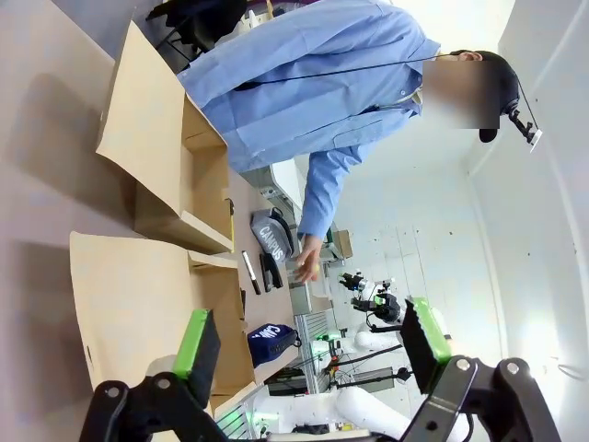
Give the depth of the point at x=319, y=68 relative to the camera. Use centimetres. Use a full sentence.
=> The camera sees the point at x=319, y=68 at a depth of 77.0 cm.
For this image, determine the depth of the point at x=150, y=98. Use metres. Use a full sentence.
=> The camera is separated from the point at x=150, y=98 by 0.402 m.
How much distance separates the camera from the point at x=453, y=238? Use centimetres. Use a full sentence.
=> The range from the camera to the point at x=453, y=238 is 342.2 cm.
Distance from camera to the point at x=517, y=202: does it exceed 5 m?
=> no
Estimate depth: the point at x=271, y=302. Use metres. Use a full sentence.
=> The point at x=271, y=302 is at a depth of 1.026 m.
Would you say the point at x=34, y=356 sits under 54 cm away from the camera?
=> yes
